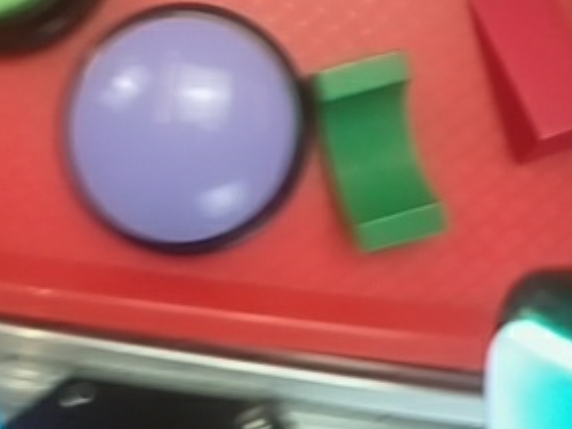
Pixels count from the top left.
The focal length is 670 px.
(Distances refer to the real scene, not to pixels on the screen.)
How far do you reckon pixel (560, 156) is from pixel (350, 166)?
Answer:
83 mm
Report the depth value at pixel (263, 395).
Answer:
246 mm
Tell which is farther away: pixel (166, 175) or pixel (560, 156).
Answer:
pixel (560, 156)
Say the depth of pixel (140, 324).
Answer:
242 mm
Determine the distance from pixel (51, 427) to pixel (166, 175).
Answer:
99 mm
